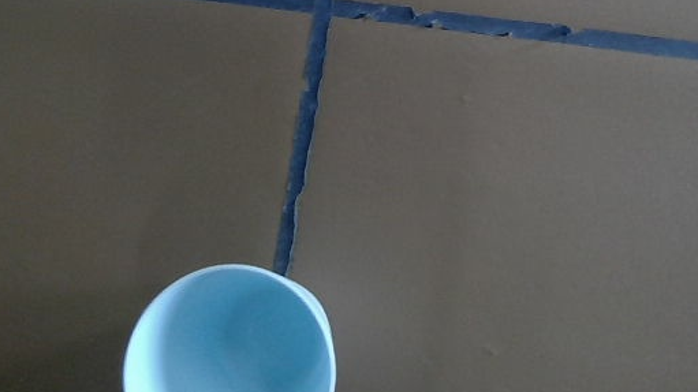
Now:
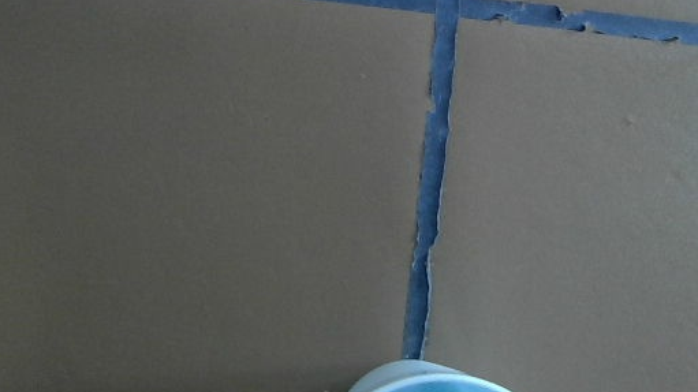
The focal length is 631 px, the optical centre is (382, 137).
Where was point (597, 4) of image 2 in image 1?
[444, 6]
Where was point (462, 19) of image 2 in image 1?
[334, 18]
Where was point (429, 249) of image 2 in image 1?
[297, 196]
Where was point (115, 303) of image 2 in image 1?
[59, 231]
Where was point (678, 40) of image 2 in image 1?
[509, 35]
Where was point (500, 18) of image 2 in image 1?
[365, 17]
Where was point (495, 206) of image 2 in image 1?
[351, 165]
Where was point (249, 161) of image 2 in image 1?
[163, 127]
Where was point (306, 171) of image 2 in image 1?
[206, 135]
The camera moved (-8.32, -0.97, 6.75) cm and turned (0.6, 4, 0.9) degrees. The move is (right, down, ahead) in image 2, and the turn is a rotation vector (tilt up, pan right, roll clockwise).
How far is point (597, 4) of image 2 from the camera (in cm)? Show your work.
Same point in image 1: (444, 6)
Lens distortion: small
With the camera's turn undone = (444, 6) rotated by (-0.6, -4, -0.9) degrees = (398, 13)
Disparity in x = 398 - 597 = -199 px
Pixels from centre = 398 - 382 = 16 px
Depth = (focal length * move right - pixels from centre * move ahead) / disparity = (631 * (-8.32) - 16 * 6.75) / (-199) = (-5249.92 - 108) / (-199) = -5357.92 / (-199) = 26.9 cm
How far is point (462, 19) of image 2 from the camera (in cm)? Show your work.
Same point in image 1: (334, 18)
Lens distortion: small
With the camera's turn undone = (334, 18) rotated by (-0.6, -4, -0.9) degrees = (288, 25)
Disparity in x = 288 - 462 = -174 px
Pixels from centre = 288 - 382 = -94 px
Depth = (focal length * move right - pixels from centre * move ahead) / disparity = (631 * (-8.32) - (-94) * 6.75) / (-174) = (-5249.92 - (-634.5)) / (-174) = -4615.42 / (-174) = 26.5 cm
